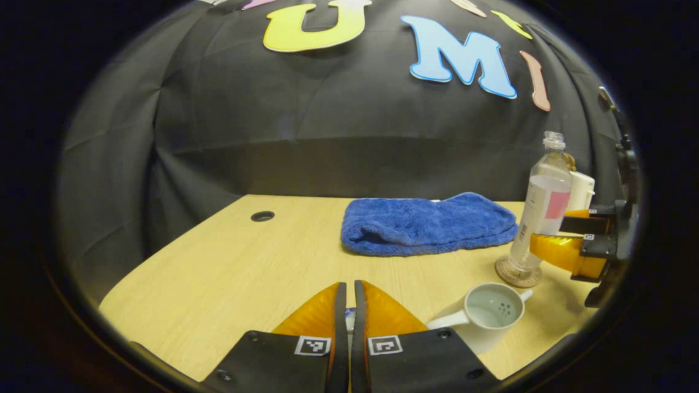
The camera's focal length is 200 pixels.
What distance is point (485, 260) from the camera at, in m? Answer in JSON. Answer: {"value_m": 0.265}
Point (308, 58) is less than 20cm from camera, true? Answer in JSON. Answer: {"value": false}
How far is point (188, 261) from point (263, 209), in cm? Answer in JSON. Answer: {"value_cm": 27.1}
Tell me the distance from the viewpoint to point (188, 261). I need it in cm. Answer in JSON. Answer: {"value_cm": 24.1}
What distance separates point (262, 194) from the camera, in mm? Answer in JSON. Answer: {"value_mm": 592}
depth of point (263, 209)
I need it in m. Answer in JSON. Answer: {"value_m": 0.491}
